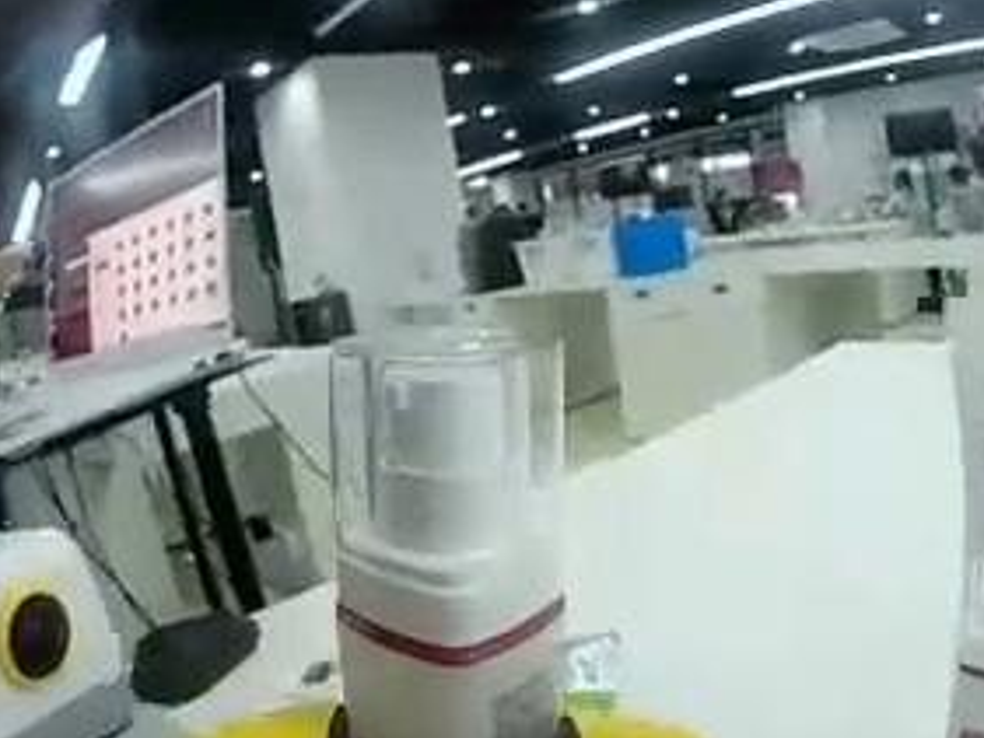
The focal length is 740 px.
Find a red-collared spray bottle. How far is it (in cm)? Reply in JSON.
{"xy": [446, 410], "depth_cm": 9.4}
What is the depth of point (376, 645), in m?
0.10
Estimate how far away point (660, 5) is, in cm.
438.7
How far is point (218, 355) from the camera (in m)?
0.60
